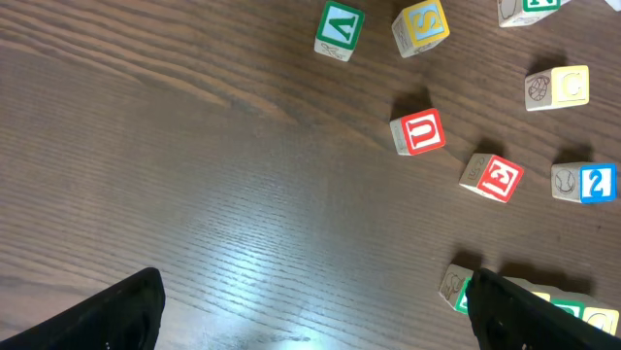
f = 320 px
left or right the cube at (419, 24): right
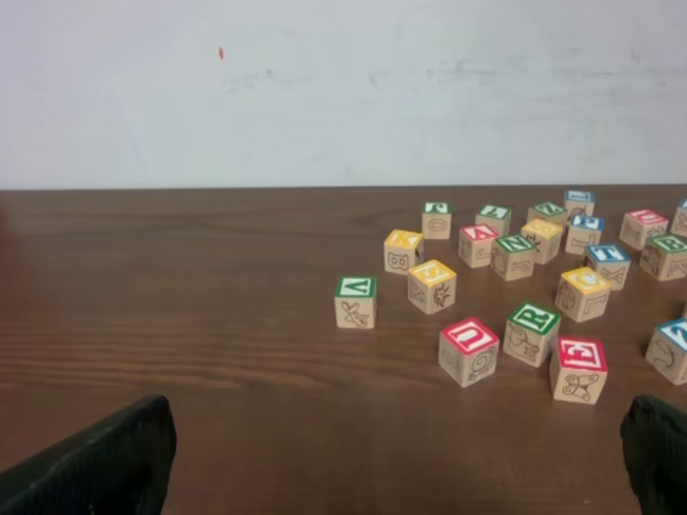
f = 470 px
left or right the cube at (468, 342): right
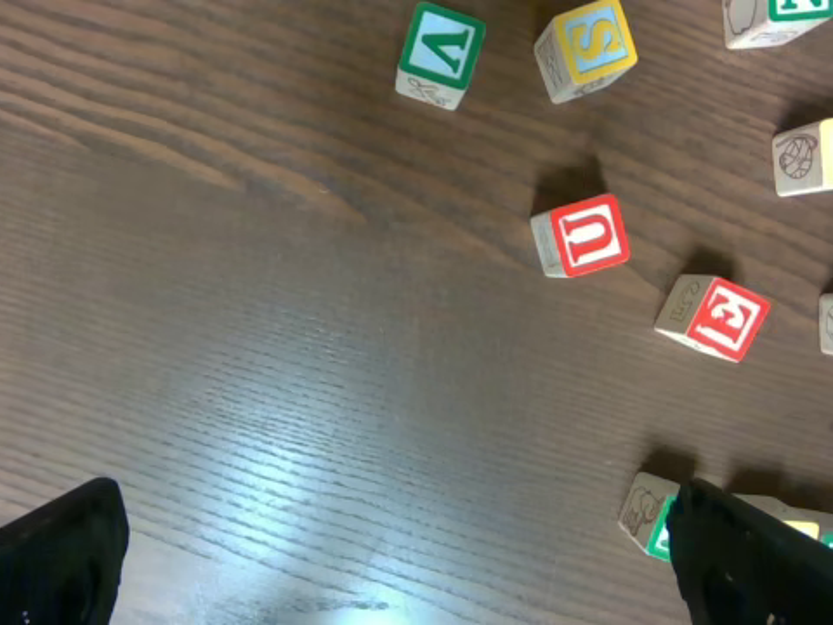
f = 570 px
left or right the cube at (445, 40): right
